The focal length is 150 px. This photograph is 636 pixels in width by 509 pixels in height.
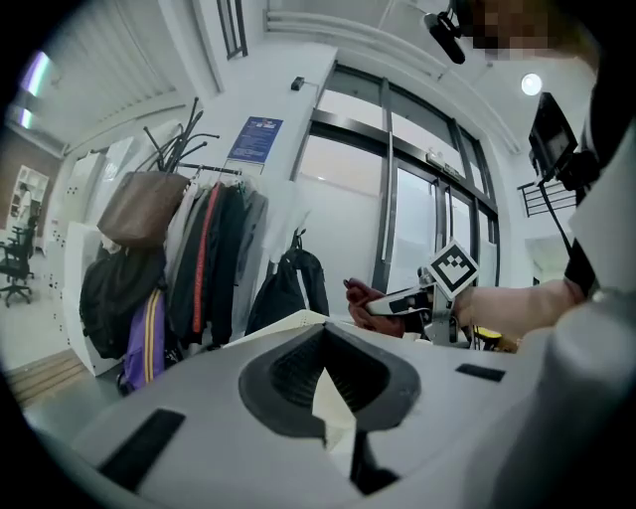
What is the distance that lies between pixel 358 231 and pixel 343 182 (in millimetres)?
506

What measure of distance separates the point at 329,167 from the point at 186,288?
1478mm

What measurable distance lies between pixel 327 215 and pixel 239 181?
2.587 feet

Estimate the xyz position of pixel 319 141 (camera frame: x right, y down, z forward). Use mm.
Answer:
(-10, -1179, 1397)

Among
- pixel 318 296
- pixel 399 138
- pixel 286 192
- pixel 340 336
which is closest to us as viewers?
pixel 340 336

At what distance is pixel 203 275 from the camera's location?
0.50 m

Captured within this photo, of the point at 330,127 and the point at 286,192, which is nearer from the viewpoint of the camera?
the point at 286,192

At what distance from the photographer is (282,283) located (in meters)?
0.59

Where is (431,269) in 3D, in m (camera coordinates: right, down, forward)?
(0.160, 0.026, 0.186)

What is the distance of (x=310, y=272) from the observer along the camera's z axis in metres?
0.74

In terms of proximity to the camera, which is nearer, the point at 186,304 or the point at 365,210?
the point at 186,304

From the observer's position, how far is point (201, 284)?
496mm

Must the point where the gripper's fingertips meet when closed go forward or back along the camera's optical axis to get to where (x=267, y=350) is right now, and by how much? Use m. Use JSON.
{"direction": "back", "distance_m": 0.041}

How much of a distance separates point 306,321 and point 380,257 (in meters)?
0.99

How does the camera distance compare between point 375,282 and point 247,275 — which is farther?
point 375,282

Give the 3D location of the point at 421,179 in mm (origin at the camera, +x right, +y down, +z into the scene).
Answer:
(1248, -890, 1537)

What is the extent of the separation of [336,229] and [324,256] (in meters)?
0.27

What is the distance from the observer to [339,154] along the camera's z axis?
141.6 cm

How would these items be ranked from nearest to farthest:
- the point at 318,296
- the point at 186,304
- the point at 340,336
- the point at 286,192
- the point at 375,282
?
1. the point at 340,336
2. the point at 186,304
3. the point at 318,296
4. the point at 286,192
5. the point at 375,282

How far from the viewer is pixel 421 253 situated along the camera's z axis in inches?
56.62

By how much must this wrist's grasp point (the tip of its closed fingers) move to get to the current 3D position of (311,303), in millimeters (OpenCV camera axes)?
(-49, 189, 564)

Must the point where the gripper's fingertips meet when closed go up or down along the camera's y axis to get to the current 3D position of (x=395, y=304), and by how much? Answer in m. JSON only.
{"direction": "down", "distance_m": 0.034}

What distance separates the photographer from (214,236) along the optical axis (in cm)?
53.6

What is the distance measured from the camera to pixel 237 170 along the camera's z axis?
29.10 inches

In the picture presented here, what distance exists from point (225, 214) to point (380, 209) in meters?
1.33

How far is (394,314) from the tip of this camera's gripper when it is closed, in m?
0.17

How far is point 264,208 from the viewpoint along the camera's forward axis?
64.4 cm
